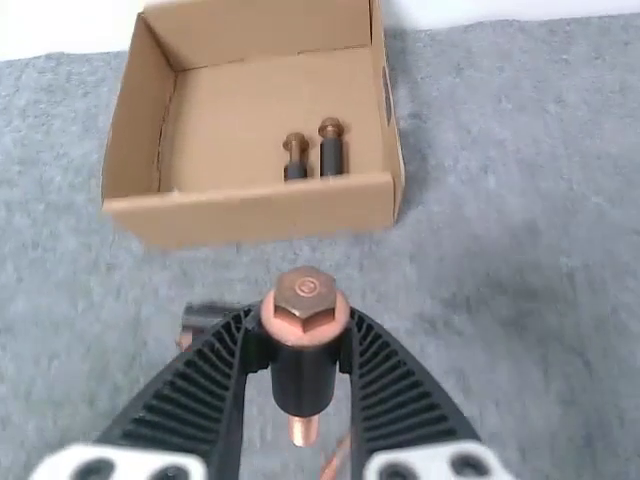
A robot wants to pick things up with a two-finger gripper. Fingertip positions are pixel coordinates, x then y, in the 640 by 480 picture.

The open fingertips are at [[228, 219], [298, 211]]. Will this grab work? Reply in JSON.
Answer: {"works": false, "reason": "too_narrow"}

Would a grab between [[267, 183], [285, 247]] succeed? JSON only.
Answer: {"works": true}

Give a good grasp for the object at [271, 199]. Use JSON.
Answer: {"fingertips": [[267, 183], [299, 246]]}

